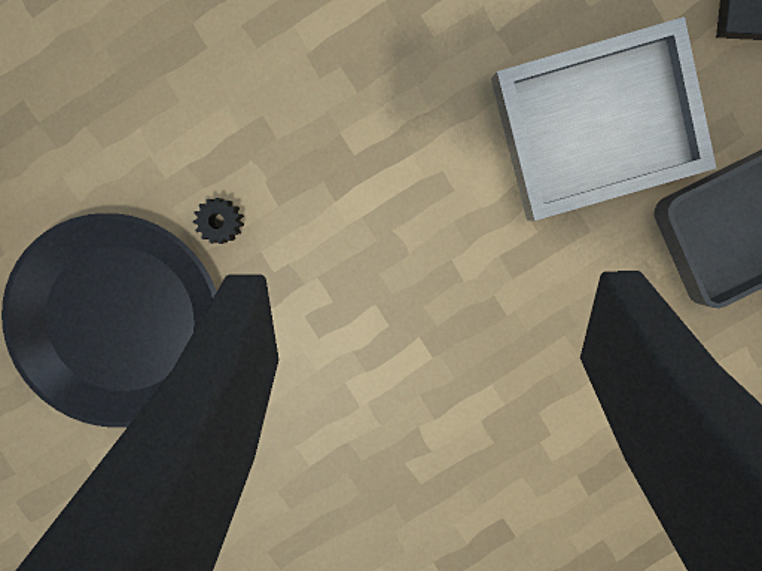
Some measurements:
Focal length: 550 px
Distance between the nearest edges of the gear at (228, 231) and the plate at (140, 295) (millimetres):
9
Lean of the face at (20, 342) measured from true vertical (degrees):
60
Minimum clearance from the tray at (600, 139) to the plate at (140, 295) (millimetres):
194
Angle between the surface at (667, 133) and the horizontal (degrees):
0
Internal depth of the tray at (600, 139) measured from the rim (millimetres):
8
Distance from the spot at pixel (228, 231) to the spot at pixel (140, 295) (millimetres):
71
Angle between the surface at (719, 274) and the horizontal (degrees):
0
